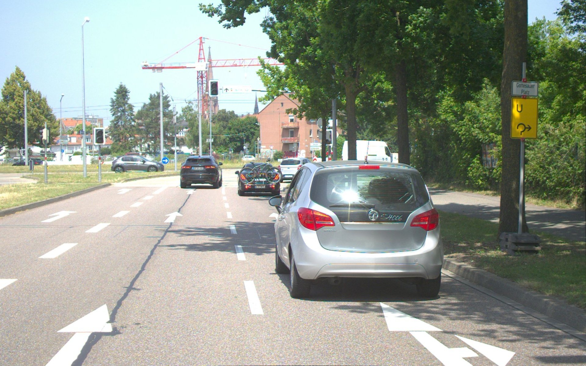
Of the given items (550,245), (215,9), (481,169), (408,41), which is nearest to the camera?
(550,245)

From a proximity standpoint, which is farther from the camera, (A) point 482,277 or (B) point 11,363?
(A) point 482,277

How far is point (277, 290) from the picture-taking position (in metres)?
12.8

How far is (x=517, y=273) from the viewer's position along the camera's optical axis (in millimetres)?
13096

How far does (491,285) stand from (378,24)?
38.7 ft

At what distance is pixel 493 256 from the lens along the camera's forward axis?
1583 cm

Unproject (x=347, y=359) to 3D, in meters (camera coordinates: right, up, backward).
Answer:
(0.45, -1.43, -8.38)

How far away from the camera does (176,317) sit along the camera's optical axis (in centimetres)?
1045

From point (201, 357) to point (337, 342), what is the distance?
4.59 ft

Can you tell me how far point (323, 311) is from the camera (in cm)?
1105

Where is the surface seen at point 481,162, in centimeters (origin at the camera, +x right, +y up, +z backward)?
(714, 64, -3915)

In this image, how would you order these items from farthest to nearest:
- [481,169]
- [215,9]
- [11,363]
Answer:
[481,169] > [215,9] > [11,363]

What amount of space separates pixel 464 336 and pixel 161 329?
279cm

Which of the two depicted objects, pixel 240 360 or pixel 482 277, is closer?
pixel 240 360

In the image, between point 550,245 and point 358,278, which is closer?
point 358,278

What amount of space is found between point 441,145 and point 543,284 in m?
36.1

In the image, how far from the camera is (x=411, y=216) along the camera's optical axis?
35.8 ft

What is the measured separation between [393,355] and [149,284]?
18.0ft

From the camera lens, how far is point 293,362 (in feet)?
26.9

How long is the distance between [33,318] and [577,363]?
525cm

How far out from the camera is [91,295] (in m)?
12.1

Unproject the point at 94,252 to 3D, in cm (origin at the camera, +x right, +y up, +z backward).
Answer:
(-329, -122, -1751)

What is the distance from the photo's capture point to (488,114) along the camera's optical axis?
38.5 meters
